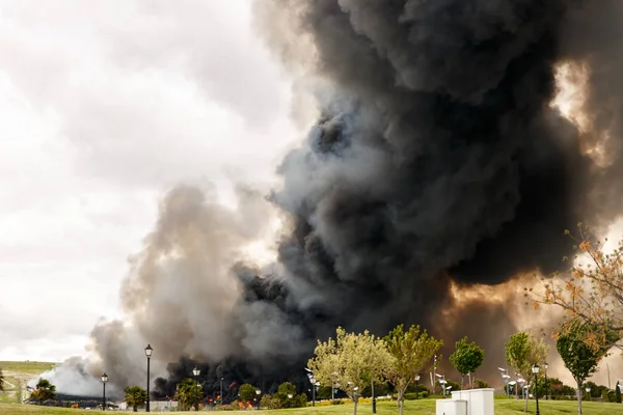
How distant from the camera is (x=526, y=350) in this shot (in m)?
73.2

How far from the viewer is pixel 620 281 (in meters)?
23.8

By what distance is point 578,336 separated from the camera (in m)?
24.6

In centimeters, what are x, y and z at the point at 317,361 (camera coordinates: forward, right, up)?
(6006, 51, -1374)

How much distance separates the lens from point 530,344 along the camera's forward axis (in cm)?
7369

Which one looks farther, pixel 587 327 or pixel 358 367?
pixel 358 367

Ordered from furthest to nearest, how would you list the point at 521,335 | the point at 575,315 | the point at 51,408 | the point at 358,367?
the point at 521,335
the point at 358,367
the point at 51,408
the point at 575,315

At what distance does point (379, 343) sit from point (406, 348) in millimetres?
2869

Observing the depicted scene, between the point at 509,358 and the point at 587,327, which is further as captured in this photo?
the point at 509,358

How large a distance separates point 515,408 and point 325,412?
2133 centimetres

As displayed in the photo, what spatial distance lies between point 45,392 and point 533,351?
52150 mm

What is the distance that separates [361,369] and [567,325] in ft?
117

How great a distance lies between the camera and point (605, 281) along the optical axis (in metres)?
22.6

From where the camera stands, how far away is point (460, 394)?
38.0 m

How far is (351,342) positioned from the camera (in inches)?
2283

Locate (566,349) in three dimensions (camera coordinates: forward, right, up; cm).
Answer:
(6200, 2344, -1304)

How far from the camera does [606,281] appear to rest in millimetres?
22656

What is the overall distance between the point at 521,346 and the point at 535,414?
31.6 ft

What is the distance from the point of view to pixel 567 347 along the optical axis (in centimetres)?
6184

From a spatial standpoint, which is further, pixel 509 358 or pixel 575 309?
pixel 509 358

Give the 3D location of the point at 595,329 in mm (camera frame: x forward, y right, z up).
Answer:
(27297, 11499, -4940)

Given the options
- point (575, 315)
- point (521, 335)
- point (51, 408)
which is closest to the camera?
point (575, 315)

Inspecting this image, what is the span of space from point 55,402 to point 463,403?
52012 millimetres
